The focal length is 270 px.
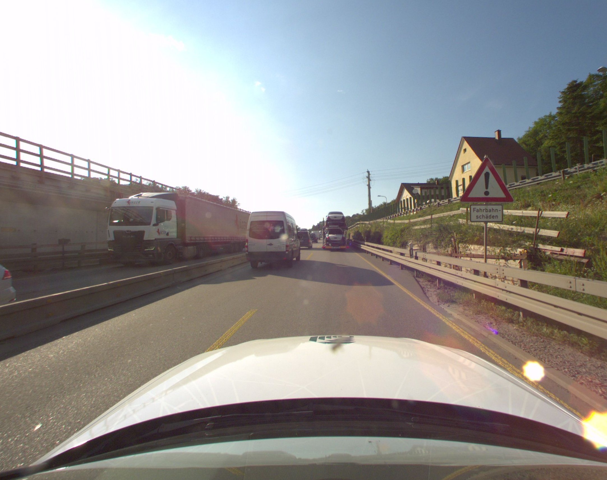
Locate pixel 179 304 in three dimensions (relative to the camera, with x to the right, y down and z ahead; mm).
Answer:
(-2795, 1433, 6551)

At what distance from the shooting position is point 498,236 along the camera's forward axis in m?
7.74

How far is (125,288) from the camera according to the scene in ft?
23.0

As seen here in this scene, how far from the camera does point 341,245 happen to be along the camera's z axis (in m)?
25.4

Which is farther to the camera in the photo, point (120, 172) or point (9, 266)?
point (120, 172)

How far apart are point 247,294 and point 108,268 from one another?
1082cm

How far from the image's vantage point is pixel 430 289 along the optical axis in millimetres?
7367

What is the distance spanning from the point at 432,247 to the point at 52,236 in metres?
21.2

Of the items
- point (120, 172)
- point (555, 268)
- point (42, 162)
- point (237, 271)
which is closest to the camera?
point (555, 268)

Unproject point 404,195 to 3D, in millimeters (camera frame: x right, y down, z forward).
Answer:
(22166, -9669, 57404)

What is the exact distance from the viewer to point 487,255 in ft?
26.9

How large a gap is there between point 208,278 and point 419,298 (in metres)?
7.39

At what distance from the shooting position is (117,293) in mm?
6778

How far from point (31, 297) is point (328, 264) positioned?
10799 mm

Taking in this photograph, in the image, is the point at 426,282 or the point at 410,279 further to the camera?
the point at 410,279

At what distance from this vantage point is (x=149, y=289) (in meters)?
7.83

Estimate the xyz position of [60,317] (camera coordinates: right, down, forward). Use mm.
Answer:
(-4314, 1358, 5356)

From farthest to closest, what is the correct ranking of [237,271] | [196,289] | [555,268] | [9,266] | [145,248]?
[145,248] → [237,271] → [196,289] → [555,268] → [9,266]

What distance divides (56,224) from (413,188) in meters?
53.0

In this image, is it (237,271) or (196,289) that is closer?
(196,289)

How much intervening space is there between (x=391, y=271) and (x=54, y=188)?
60.9ft

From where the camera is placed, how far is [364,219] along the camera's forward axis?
40.0 m

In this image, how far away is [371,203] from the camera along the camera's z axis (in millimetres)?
72691
